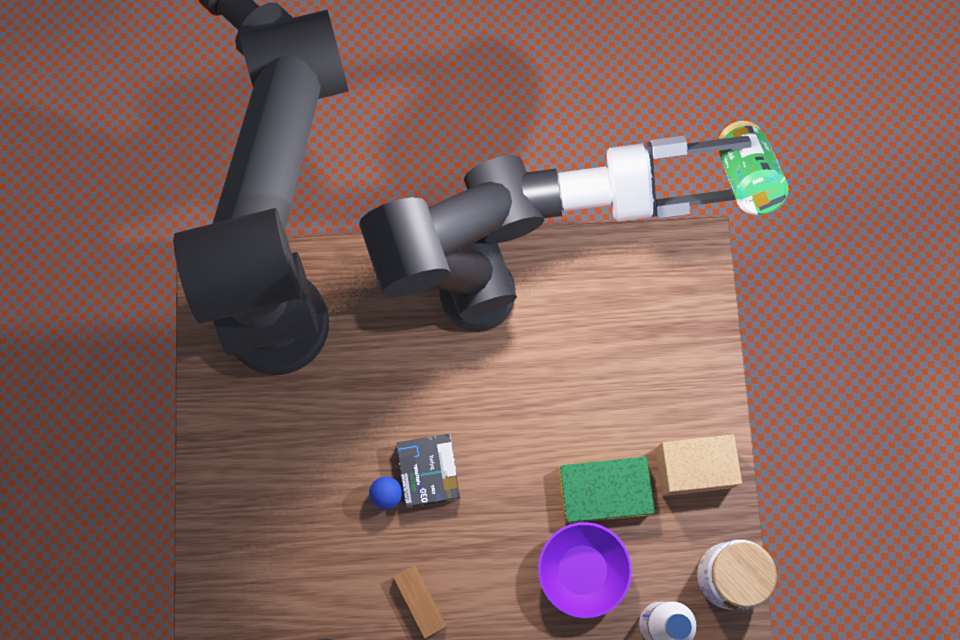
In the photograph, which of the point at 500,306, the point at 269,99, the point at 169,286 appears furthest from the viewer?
the point at 169,286

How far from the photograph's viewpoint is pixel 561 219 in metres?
2.314

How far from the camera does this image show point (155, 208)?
2.314 m

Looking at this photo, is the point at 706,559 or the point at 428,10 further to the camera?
the point at 428,10

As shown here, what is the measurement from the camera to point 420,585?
1511 millimetres

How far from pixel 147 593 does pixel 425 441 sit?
0.872 metres

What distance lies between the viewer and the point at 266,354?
1560 mm

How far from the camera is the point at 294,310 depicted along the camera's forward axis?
56.86 inches

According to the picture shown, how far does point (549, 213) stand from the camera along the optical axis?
1458mm

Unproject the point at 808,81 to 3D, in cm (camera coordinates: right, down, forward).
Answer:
(66.6, -48.3, 238.5)

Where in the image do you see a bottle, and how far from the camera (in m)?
(667, 622), 1.386 m

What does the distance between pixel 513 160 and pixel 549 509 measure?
46.0cm

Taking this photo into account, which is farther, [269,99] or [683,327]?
[683,327]

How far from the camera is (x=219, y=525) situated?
154.3 centimetres

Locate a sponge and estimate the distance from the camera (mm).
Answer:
(606, 490), 1527 mm

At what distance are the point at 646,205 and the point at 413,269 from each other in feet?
1.157

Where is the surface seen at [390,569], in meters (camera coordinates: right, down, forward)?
(-0.116, 0.325, 1.531)

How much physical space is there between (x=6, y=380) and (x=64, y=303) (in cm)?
18.0

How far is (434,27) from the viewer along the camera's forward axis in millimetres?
2407
